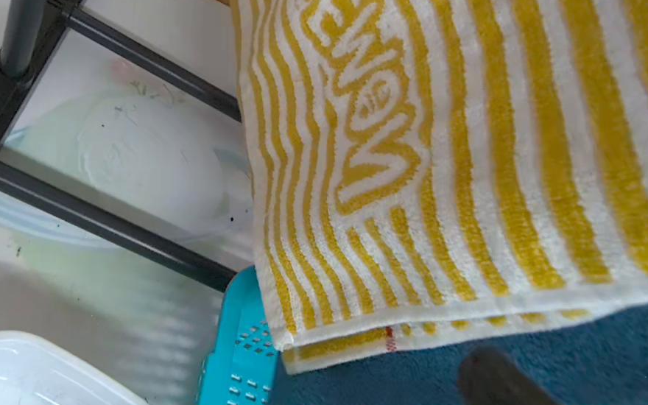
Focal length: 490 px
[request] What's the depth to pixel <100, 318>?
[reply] 0.372 metres
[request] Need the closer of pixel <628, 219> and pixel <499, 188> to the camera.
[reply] pixel <628, 219>
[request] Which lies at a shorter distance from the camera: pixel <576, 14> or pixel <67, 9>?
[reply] pixel <576, 14>
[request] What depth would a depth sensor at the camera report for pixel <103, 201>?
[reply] 0.397 metres
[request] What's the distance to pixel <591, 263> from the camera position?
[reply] 0.137 metres
